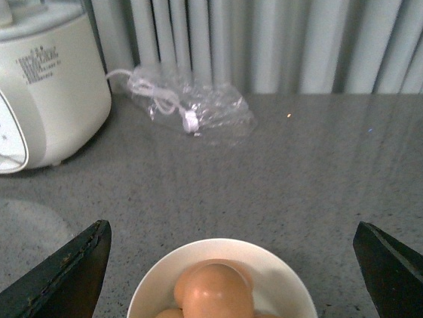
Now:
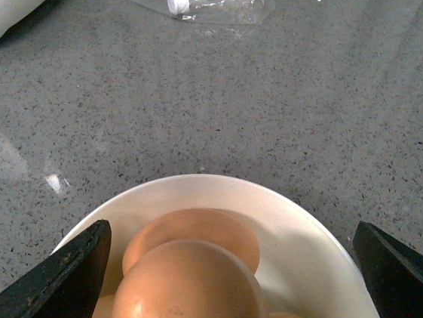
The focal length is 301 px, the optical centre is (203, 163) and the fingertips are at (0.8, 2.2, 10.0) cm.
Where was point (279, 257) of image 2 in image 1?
[266, 287]
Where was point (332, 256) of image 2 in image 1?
[293, 281]
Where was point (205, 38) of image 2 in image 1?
[210, 148]
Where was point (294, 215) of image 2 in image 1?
[272, 259]
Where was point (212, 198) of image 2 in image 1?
[223, 253]
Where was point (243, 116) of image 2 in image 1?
[240, 202]
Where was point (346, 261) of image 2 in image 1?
[300, 284]
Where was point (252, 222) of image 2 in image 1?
[248, 266]
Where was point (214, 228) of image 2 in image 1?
[225, 264]
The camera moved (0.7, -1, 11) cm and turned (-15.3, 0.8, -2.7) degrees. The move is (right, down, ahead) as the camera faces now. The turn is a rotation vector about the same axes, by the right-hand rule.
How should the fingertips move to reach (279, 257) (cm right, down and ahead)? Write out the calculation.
In image 1: (266, 287)
Lens distortion: small
With the camera's turn undone = (266, 287) rotated by (15.3, -0.8, 2.7) degrees = (254, 203)
Parallax in y = 203 − 257 = -54 px
Pixels from centre = 203 − 163 = 40 px
Depth = (focal length × move down − pixels from centre × move ahead) ÷ parallax = (301 × (-1) − 40 × 11) ÷ (-54) = (-301 − 440) ÷ (-54) = -741 ÷ (-54) = 13.7 cm
Right of the camera = (x − centre x) × depth ÷ focal length = (279 − 203) × 13.7 ÷ 301 = 3.5 cm
Down from the camera = (y − centre y) × depth ÷ focal length = (257 − 163) × 13.7 ÷ 301 = 4.3 cm
Offset = (right, down, depth) − fingertips = (3.5, 4.3, 13.7) − (0.8, 2.2, 10.0) = (2.7, 2.1, 3.7) cm
Would the fingertips close on that exact spot? no
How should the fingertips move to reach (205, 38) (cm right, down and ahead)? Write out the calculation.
In image 1: (210, 148)
Lens distortion: small
With the camera's turn undone = (210, 148) rotated by (15.3, -0.8, 2.7) degrees = (209, 65)
Parallax in y = 65 − 38 = 27 px
Pixels from centre = 65 − 163 = -98 px
Depth = (focal length × move down − pixels from centre × move ahead) ÷ parallax = (301 × (-1) − (-98) × 11) ÷ 27 = (-301 − (-1078)) ÷ 27 = 777 ÷ 27 = 28.8 cm
Right of the camera = (x − centre x) × depth ÷ focal length = (205 − 203) × 28.8 ÷ 301 = 0.2 cm
Down from the camera = (y − centre y) × depth ÷ focal length = (38 − 163) × 28.8 ÷ 301 = -12.0 cm
Offset = (right, down, depth) − fingertips = (0.2, -12.0, 28.8) − (0.8, 2.2, 10.0) = (-0.6, -14.2, 18.8) cm
Would the fingertips close on that exact spot? no
